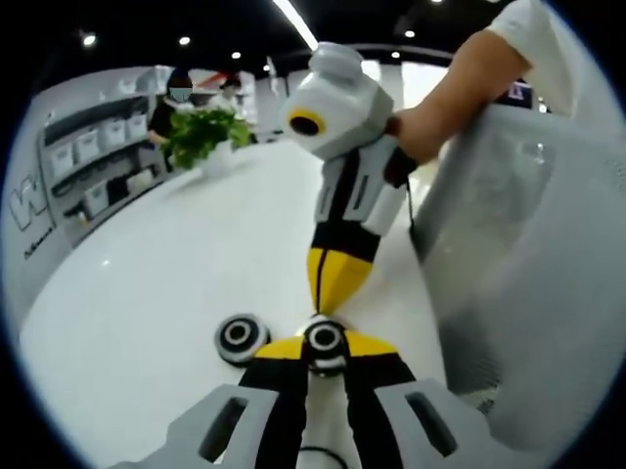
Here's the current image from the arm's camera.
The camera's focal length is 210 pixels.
Operator: depth check: pixel column 479, row 296 beyond pixel column 235, row 130? Return a boolean.
Robot: false
Operator: Pixel column 386, row 67 to pixel column 235, row 130, how far? Tell me briefly.
Robot: Roughly 5000 mm.
Operator: Which is further into the scene, pixel column 323, row 74 or pixel column 244, row 377? Answer in a sentence.
Robot: I'd go with pixel column 323, row 74.
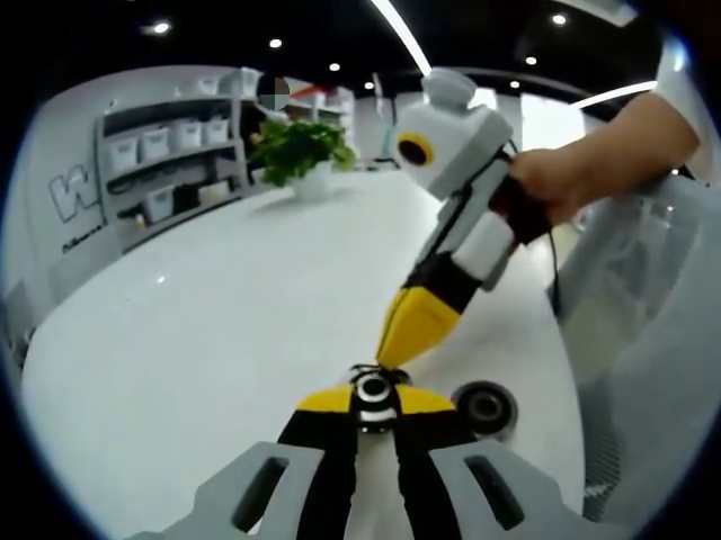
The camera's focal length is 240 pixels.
Operator: depth check: pixel column 266, row 158 beyond pixel column 534, row 144? Return a boolean.
Robot: false
Operator: Pixel column 368, row 381 to pixel column 550, row 199, how far? Tell me briefly.
Robot: Roughly 171 mm.
Operator: Which is further into the scene, pixel column 550, row 199 or pixel column 407, row 242? Answer in a sentence.
Robot: I'd go with pixel column 407, row 242.
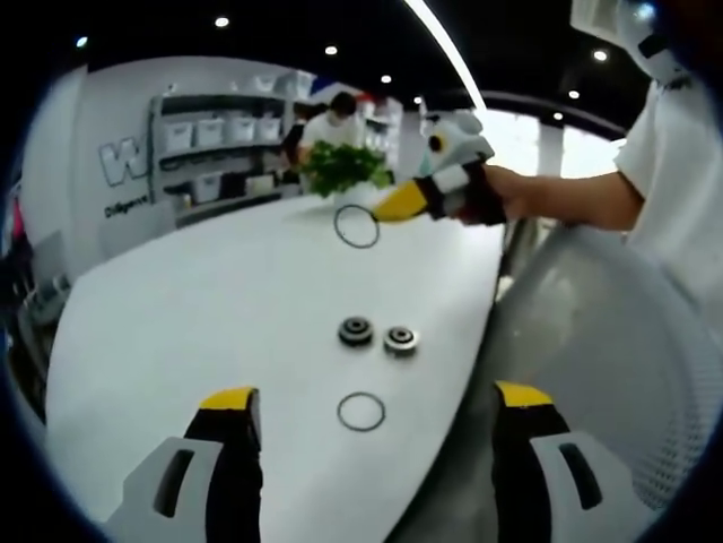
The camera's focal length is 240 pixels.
Operator: depth check: pixel column 201, row 327 beyond pixel column 325, row 189? Return a boolean.
Robot: false
Operator: Pixel column 522, row 196 to pixel column 477, row 175, how far? Tell me briefly.
Robot: Roughly 73 mm.
Operator: Which is further into the scene, pixel column 477, row 175 or pixel column 510, row 136? Answer in a sentence.
Robot: I'd go with pixel column 510, row 136.
